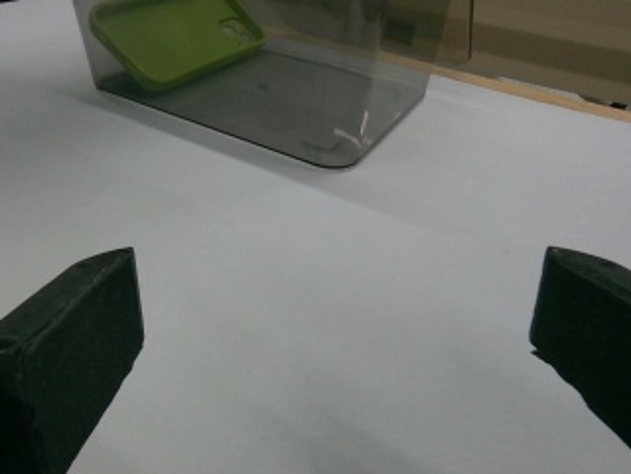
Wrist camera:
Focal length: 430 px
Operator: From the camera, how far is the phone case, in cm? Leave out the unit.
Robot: 25.0
